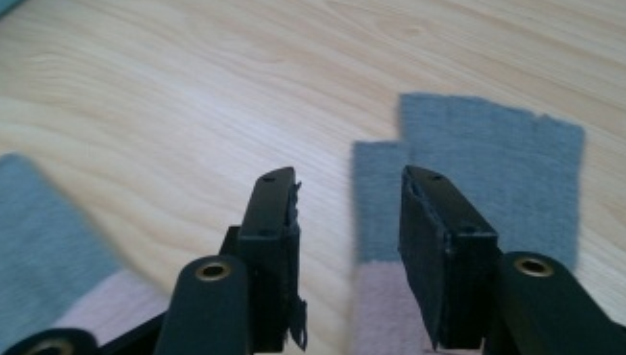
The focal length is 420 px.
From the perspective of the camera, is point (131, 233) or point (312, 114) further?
point (312, 114)

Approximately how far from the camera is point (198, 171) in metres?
0.22

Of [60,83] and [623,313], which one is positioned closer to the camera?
[623,313]

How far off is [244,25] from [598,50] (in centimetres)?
22.1

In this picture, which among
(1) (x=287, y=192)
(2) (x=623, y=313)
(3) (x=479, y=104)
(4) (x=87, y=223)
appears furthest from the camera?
(3) (x=479, y=104)

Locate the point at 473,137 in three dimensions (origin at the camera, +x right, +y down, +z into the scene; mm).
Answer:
(85, -21, 220)

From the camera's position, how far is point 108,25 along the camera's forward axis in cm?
27.5

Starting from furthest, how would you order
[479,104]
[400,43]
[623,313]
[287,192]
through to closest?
1. [400,43]
2. [479,104]
3. [623,313]
4. [287,192]

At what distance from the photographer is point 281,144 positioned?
0.22 metres

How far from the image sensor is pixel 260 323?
7.6 cm

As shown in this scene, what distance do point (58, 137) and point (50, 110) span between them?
0.02 metres

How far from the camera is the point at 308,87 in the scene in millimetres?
243

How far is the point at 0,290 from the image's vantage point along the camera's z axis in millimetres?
186

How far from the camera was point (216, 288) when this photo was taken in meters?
0.07

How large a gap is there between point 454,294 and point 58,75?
26.8cm

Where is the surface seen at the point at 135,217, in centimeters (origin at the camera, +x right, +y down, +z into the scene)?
(-8.7, 2.0, 20.3)

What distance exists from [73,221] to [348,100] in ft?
0.51

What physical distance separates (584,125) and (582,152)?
0.062 ft

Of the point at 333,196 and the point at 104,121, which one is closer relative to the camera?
the point at 333,196

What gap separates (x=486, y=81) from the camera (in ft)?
0.80

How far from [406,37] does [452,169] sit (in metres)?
0.10

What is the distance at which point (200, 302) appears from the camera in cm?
6.2

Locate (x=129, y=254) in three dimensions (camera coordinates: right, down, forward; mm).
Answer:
(-85, 36, 194)
